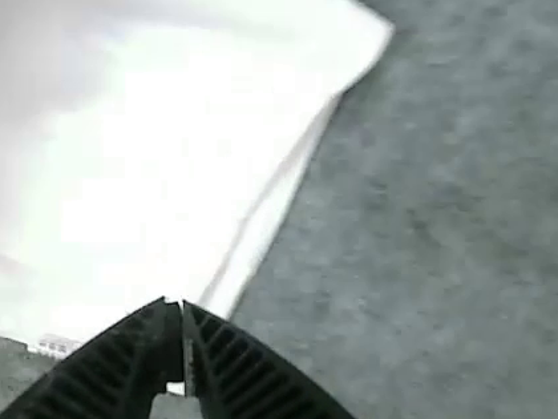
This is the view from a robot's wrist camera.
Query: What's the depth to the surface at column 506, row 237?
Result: about 22.4 cm
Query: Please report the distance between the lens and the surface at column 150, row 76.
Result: about 19.3 cm
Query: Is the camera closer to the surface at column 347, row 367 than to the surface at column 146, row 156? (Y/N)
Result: N
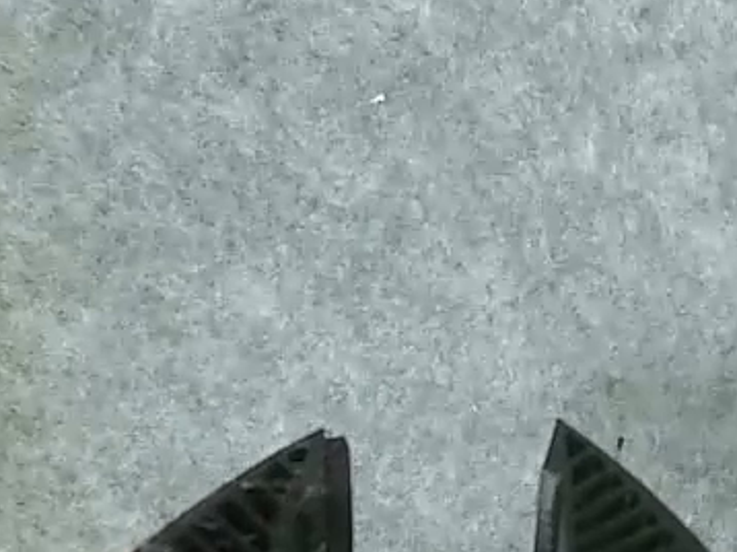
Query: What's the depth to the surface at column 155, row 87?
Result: about 22.0 cm
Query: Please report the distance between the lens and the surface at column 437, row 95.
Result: about 22.3 cm
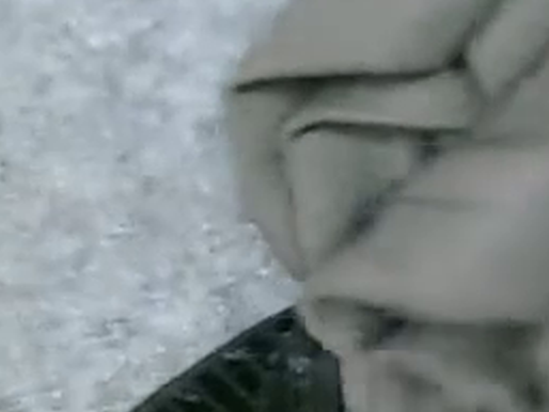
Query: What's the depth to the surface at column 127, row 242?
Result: about 11.6 cm
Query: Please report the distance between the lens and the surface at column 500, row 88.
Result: about 9.6 cm
